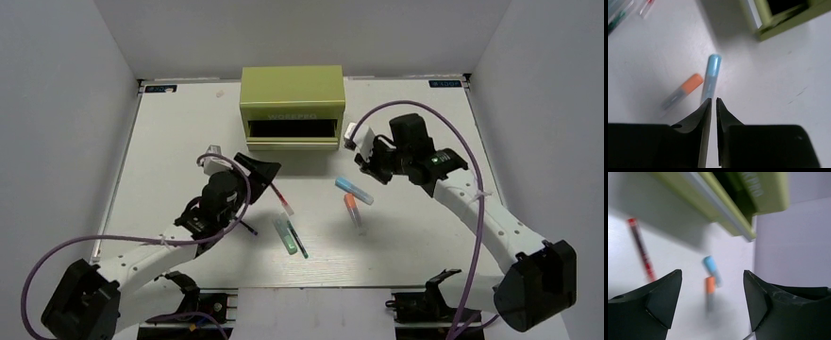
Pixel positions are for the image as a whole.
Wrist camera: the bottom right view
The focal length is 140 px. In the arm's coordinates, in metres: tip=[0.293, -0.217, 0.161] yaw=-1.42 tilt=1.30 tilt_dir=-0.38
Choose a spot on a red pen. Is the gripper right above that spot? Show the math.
Red pen: pixel (641, 250)
Where the gripper would land: (634, 271)
Error right in the picture ≈ 0.008 m
Error up in the picture ≈ 0.034 m
Picture right, in the arm's axes = (cos(yaw), sin(yaw)) = (cos(-1.42), sin(-1.42)) = (0.150, -0.989)
Picture up, in the arm's axes = (-sin(yaw), cos(yaw)) = (0.989, 0.150)
Move = error right × picture right + error up × picture up = 0.008 × (0.150, -0.989) + 0.034 × (0.989, 0.150) = (0.035, -0.003) m
Target = tip + move = (0.293, -0.217) + (0.035, -0.003) = (0.328, -0.220) m
Length of the move = √(0.035² + (-0.003)²) = 0.035 m
Lined up (within 0.02 m)? 0.035 ≥ 0.02, so no
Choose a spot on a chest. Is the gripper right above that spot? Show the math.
Chest: pixel (761, 193)
Where the gripper would land: (634, 271)
Error right in the picture ≈ 0.128 m
Error up in the picture ≈ 0.148 m
Picture right, in the arm's axes = (cos(yaw), sin(yaw)) = (cos(-1.42), sin(-1.42)) = (0.150, -0.989)
Picture up, in the arm's axes = (-sin(yaw), cos(yaw)) = (0.989, 0.150)
Move = error right × picture right + error up × picture up = 0.128 × (0.150, -0.989) + 0.148 × (0.989, 0.150) = (0.166, -0.104) m
Target = tip + move = (0.293, -0.217) + (0.166, -0.104) = (0.459, -0.321) m
Length of the move = √(0.166² + (-0.104)²) = 0.196 m
Lined up (within 0.02 m)? 0.196 ≥ 0.02, so no
